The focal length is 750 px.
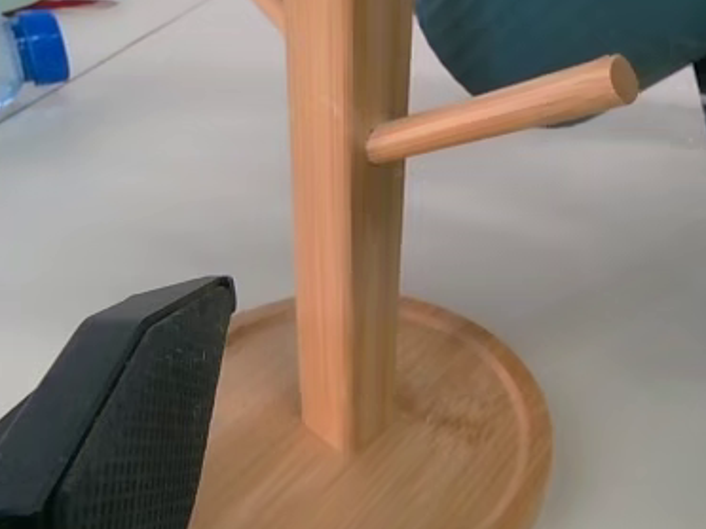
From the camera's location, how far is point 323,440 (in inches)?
8.98

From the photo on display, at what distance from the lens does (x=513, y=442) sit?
230 mm

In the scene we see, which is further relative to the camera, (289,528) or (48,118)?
(48,118)

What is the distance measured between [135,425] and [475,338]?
20.2 centimetres

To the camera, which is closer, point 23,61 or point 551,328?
point 551,328

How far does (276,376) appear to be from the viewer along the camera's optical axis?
0.248 meters

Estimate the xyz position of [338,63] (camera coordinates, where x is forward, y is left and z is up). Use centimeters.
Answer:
(15.3, 0.3, 4.1)

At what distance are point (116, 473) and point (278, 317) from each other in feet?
0.654

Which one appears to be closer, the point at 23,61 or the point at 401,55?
the point at 401,55

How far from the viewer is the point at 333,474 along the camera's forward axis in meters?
0.218

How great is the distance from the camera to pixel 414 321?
27.6cm

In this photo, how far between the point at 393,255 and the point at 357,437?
6.2 cm

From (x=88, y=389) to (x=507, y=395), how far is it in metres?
0.195

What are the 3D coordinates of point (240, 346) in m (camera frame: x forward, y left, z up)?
(0.259, 0.037, -0.027)

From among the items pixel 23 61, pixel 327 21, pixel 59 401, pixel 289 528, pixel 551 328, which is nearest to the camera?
pixel 59 401

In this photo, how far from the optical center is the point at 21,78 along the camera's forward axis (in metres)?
0.425

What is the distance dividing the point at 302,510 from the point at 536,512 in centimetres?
6.8

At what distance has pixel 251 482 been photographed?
215mm

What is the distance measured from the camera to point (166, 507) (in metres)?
0.080

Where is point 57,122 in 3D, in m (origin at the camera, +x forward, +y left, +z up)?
(0.433, 0.163, 0.080)

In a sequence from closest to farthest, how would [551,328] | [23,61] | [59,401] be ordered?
[59,401] < [551,328] < [23,61]

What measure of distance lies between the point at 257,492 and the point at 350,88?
0.118 meters

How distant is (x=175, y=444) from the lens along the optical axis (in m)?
0.084
